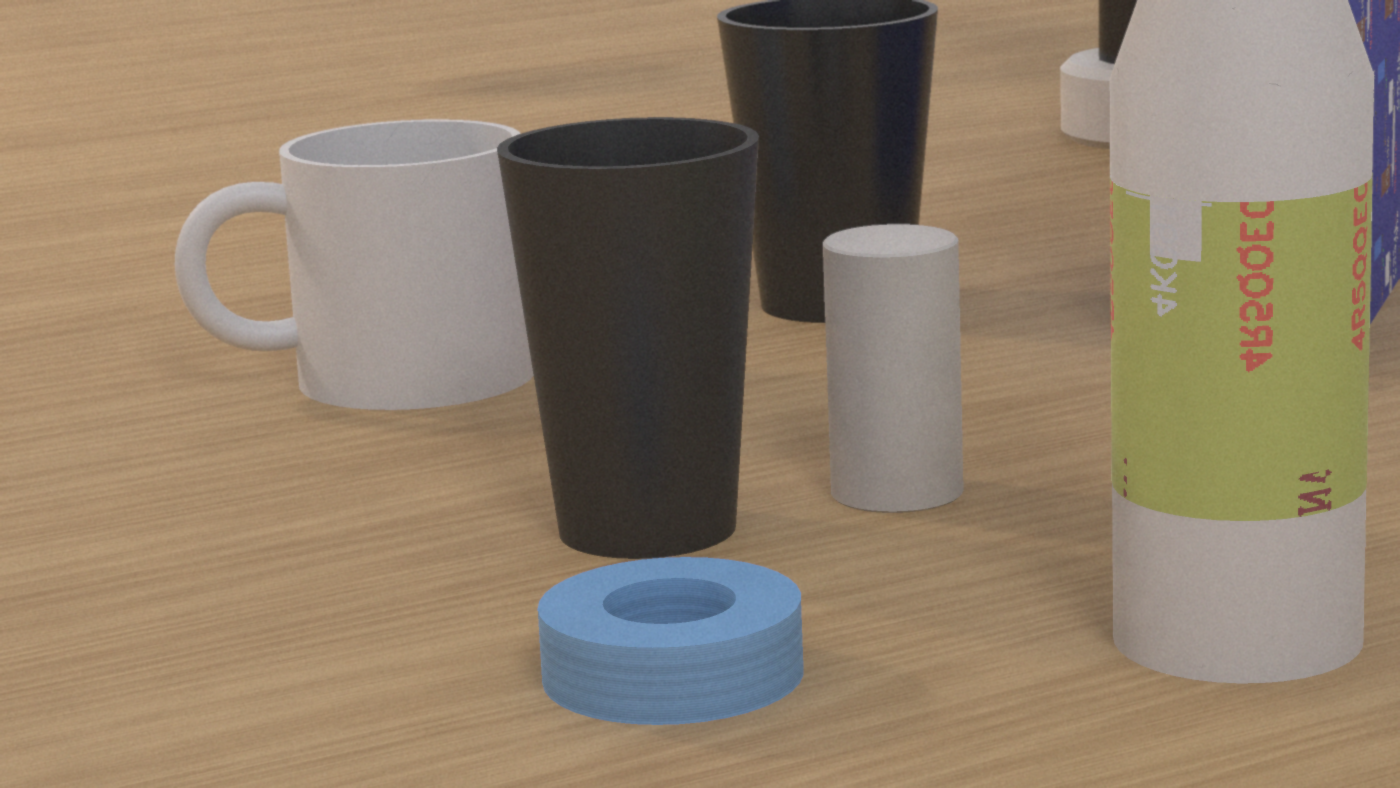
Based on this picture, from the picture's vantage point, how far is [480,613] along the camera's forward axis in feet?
2.505

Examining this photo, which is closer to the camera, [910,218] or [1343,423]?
[1343,423]

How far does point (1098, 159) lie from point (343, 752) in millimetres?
678

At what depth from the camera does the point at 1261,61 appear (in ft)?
2.156

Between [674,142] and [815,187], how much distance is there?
0.645 feet

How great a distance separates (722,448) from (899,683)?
11.7 cm

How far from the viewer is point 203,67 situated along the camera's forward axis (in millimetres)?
1622

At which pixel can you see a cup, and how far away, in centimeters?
(637,322), 77.5 centimeters

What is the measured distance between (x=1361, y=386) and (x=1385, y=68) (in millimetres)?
330

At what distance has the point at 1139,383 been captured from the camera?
689 millimetres

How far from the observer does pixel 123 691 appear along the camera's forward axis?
0.721m

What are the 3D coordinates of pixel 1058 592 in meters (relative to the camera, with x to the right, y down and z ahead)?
(0.092, 0.051, 0.760)

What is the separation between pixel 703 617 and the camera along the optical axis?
727 millimetres

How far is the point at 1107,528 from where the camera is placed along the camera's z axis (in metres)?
0.807

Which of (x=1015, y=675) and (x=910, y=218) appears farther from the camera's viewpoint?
(x=910, y=218)

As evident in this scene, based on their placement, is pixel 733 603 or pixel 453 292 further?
pixel 453 292

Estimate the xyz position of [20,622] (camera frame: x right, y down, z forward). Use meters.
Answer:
(-0.177, 0.059, 0.772)

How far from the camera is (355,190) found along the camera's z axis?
0.932 meters
